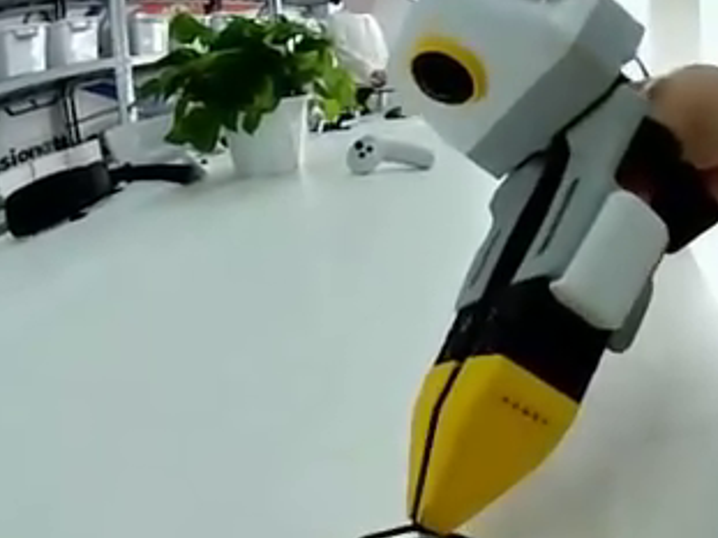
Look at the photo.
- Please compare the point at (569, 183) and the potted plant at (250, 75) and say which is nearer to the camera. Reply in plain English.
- Comparing the point at (569, 183) with the potted plant at (250, 75), the nearer to the camera is the point at (569, 183).
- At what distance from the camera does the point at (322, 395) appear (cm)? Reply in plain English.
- The point at (322, 395) has a depth from the camera of 22.7 cm.
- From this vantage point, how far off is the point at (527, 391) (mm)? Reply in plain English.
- The point at (527, 391) is at a depth of 109 mm.
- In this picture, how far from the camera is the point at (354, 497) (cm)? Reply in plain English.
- Along the camera's viewing axis, the point at (354, 497) is 16.4 cm out.
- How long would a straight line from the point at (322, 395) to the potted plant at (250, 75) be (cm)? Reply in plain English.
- As the crow flies, the point at (322, 395) to the potted plant at (250, 75) is 62.8 cm.
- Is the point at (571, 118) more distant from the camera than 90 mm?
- yes
